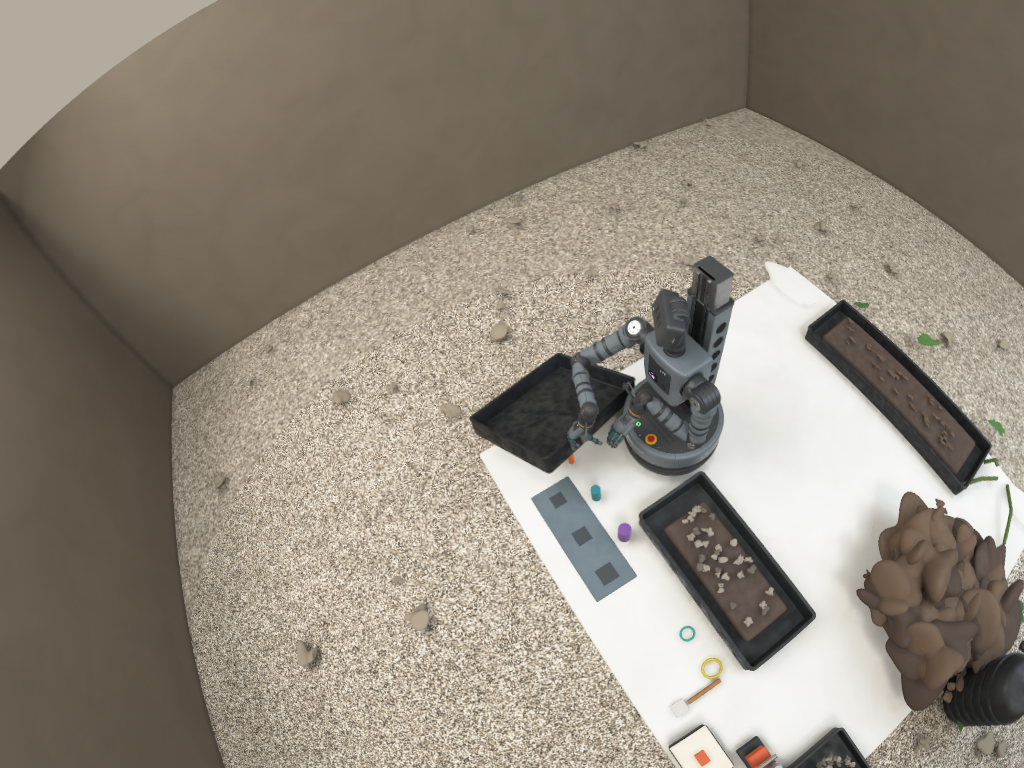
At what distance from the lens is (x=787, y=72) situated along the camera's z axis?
318.6cm

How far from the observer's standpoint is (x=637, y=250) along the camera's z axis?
9.472 feet

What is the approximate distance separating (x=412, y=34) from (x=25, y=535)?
3.37 metres

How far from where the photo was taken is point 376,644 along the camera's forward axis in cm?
180.1

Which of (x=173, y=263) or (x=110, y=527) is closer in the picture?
(x=110, y=527)

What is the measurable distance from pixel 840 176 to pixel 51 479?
18.678ft

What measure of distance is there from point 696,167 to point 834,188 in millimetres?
1187

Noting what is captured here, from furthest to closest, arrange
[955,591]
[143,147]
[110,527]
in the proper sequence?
1. [143,147]
2. [110,527]
3. [955,591]

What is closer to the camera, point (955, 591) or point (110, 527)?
point (955, 591)

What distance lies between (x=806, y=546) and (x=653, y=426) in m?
0.88

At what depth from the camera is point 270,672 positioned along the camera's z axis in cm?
176.7

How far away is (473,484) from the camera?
218.0cm

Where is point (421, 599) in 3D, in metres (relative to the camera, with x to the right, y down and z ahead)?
(-0.397, 0.945, 1.896)

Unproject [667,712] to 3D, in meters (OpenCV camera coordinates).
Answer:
(0.593, 1.252, 1.427)

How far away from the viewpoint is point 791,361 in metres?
2.19

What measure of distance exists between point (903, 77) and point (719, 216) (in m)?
2.11

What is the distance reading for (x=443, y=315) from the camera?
287.8cm

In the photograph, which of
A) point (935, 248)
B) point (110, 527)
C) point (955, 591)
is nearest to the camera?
point (955, 591)

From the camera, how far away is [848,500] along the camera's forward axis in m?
1.72

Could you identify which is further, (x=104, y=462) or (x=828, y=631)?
(x=104, y=462)

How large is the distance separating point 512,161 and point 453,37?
109.9cm

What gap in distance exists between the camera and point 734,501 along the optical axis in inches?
73.25

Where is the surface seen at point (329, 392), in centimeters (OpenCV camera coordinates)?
(-110.2, 5.1, 270.6)
